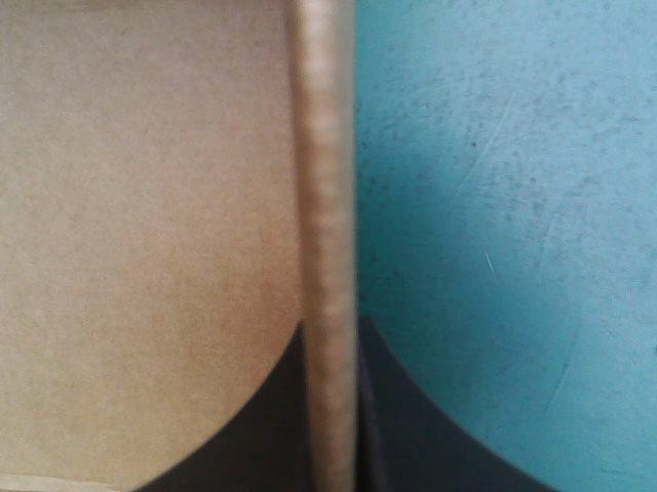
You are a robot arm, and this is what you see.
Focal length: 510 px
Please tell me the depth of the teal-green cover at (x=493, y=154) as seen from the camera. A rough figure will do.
24 cm

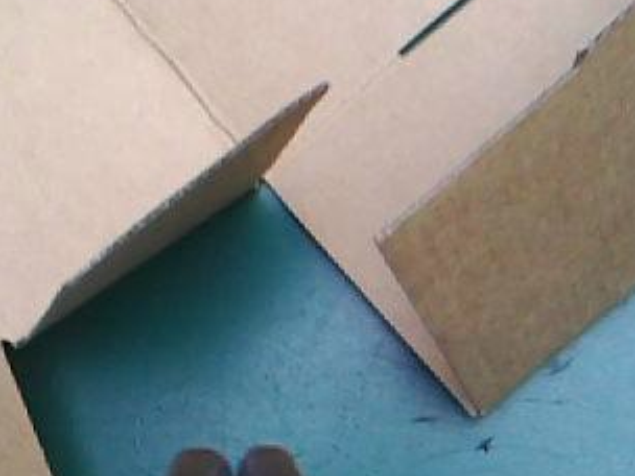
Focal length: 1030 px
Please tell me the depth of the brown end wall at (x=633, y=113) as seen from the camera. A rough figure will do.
26 cm

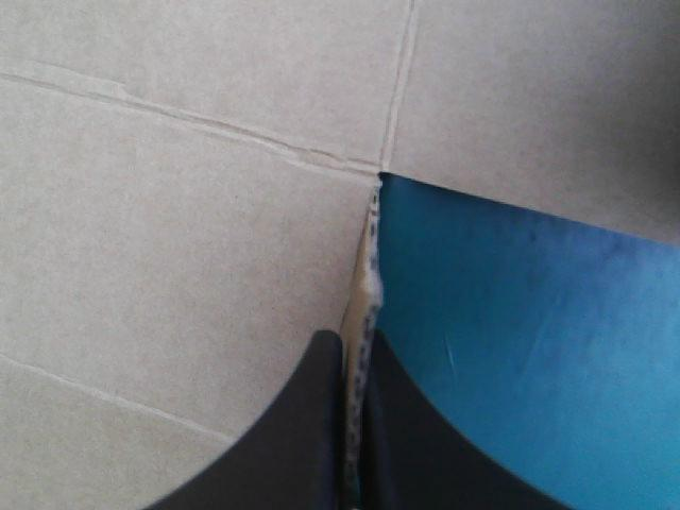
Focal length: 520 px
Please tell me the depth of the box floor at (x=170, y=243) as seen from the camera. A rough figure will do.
18 cm

